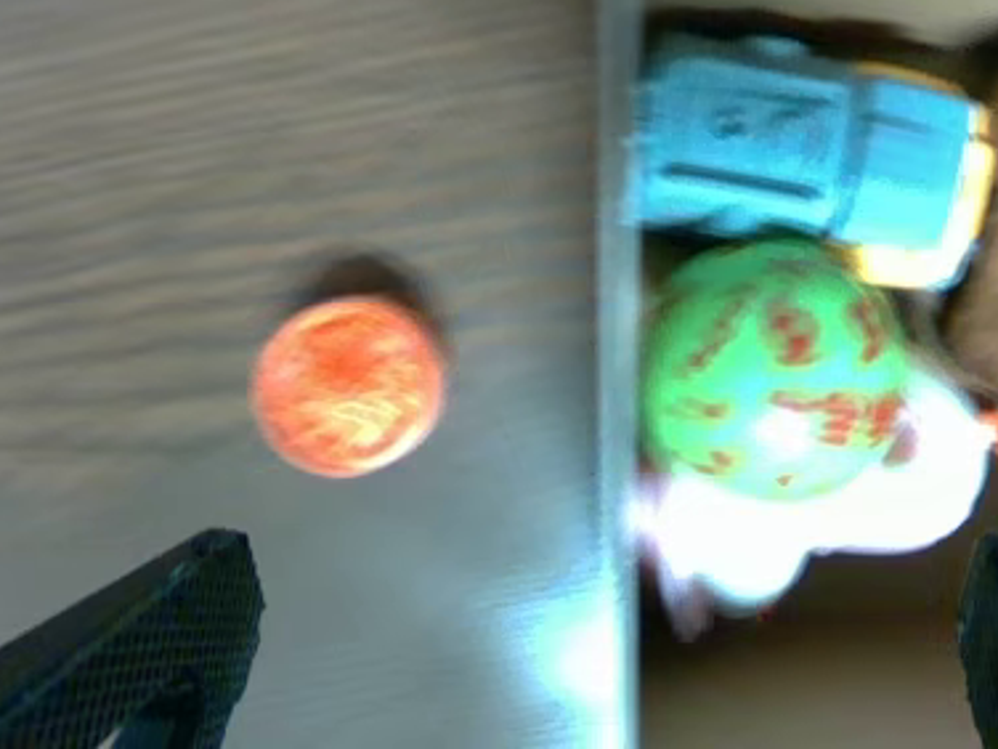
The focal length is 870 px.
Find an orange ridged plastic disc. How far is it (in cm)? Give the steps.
Pixel: (349, 381)
Edges: (253, 387), (441, 387)
Span in pixels = 441 - 253 = 188 px
True span ≈ 5.7 cm
Depth = focal length · true span / span in pixels = 870 · 5.7 / 188 = 26.4 cm
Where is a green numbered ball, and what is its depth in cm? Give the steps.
Pixel: (779, 365)
Edges: (775, 240), (775, 498)
Span in pixels = 498 - 240 = 258 px
True span ≈ 6.0 cm
Depth = focal length · true span / span in pixels = 870 · 6.0 / 258 = 20.2 cm
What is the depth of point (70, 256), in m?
0.282
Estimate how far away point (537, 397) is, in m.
0.281
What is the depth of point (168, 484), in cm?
28.6
